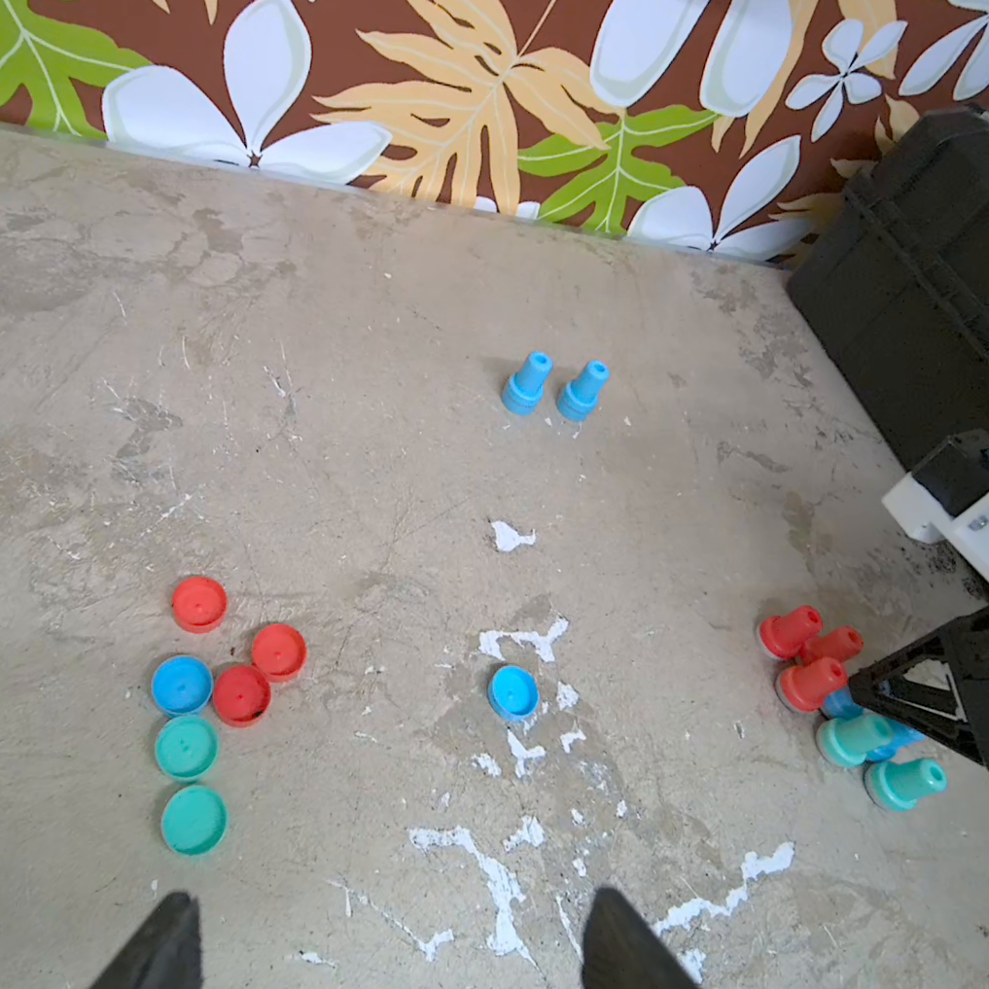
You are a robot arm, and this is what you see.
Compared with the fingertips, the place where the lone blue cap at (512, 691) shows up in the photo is higher.
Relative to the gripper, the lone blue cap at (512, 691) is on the right.
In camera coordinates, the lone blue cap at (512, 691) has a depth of 35 cm.
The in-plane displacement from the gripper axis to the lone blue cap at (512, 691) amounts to 6 cm to the right and 13 cm down.
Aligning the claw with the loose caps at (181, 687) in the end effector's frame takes 10 cm to the left and 9 cm down.
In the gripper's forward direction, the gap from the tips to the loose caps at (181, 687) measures 18 cm.
